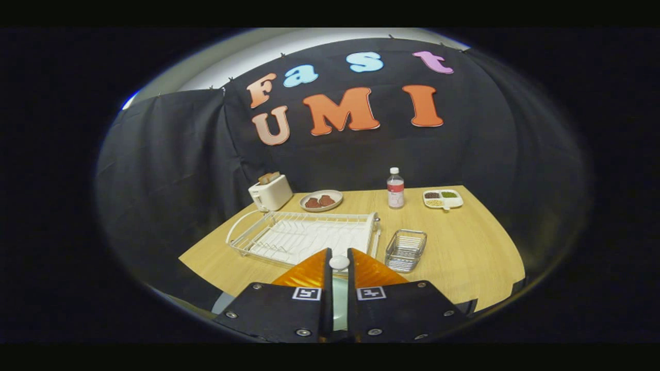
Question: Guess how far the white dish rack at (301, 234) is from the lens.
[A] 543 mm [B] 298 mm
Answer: [A]

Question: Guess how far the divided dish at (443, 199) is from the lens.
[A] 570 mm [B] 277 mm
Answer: [A]

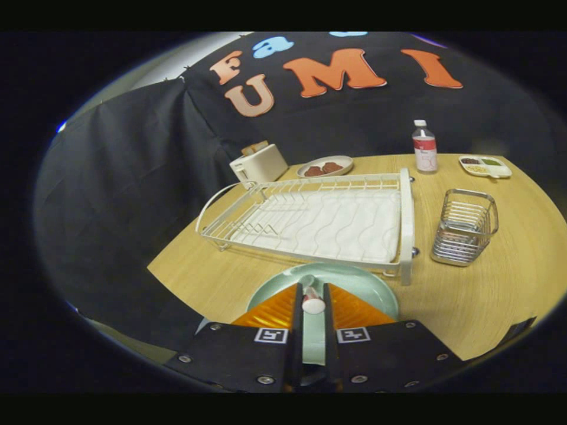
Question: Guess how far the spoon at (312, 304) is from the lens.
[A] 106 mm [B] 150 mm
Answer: [A]

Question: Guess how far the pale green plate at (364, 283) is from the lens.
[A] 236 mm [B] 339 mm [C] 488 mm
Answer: [A]

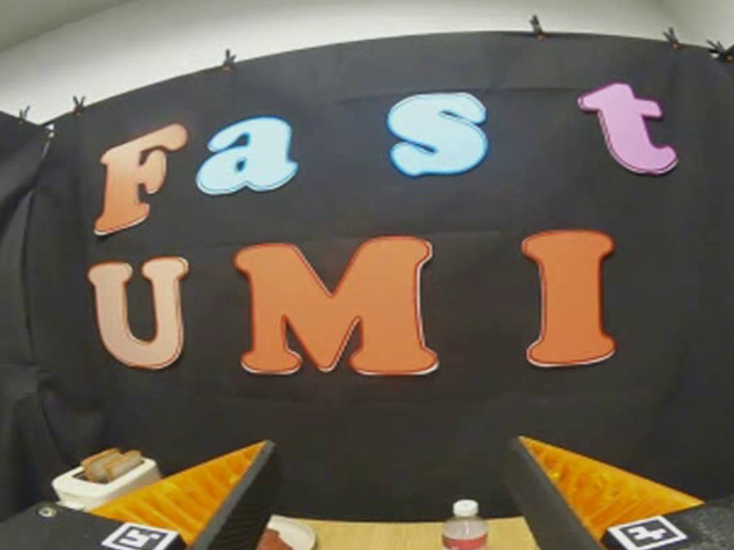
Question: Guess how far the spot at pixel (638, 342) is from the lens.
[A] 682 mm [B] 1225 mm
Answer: [A]

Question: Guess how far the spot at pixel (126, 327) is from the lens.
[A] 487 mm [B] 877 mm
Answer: [B]

